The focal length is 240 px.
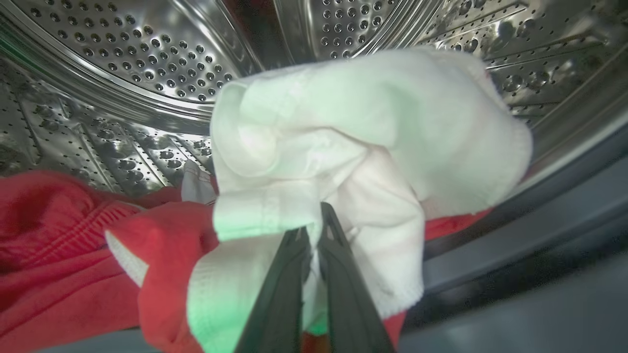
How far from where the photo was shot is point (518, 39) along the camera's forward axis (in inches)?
8.36

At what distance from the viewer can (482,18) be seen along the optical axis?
9.30 inches

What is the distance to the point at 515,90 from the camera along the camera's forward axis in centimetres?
22.2

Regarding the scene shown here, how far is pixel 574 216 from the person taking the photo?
0.185 m

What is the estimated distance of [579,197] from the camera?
182mm

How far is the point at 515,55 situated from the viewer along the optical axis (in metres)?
0.218

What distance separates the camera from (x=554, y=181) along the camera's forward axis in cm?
19.4

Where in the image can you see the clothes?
(373, 113)
